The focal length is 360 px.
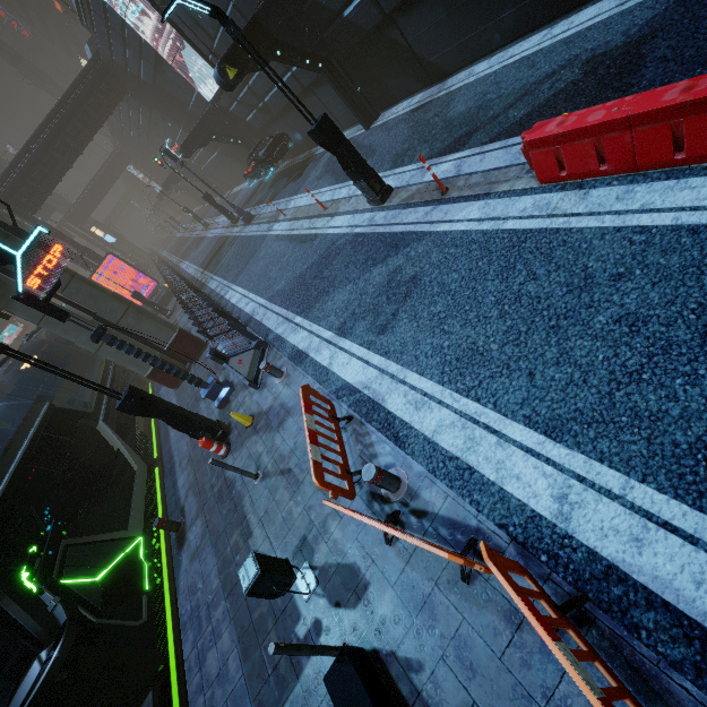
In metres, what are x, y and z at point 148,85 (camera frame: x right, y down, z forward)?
(-14.05, -18.41, 24.83)

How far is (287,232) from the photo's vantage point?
1464 cm

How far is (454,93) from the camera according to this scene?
10076 mm

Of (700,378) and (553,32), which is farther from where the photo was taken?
(553,32)

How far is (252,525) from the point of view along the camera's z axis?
21.8 ft

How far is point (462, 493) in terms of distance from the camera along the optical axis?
4.20m

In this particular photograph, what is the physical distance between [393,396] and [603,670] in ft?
12.3

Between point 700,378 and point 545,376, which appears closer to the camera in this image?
point 700,378

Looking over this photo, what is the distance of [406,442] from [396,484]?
0.61 metres

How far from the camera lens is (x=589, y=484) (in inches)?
133

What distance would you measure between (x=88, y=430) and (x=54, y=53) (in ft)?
364

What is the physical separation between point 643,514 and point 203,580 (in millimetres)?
7130

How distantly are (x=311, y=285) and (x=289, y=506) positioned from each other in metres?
6.08

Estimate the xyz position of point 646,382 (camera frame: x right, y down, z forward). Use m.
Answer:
(2.83, 0.28, 3.47)

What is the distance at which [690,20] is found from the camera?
535 centimetres

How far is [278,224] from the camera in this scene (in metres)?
16.3

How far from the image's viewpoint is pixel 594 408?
3.67 meters

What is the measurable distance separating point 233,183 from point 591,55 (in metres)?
34.0

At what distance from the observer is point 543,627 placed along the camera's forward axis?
7.75ft

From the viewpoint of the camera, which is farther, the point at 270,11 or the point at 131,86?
the point at 131,86

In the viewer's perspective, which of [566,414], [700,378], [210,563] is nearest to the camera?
[700,378]

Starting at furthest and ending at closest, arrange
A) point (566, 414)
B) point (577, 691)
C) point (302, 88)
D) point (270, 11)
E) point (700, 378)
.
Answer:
point (302, 88)
point (270, 11)
point (566, 414)
point (700, 378)
point (577, 691)

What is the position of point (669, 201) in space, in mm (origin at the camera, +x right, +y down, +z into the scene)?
(3704, -1778, 4202)
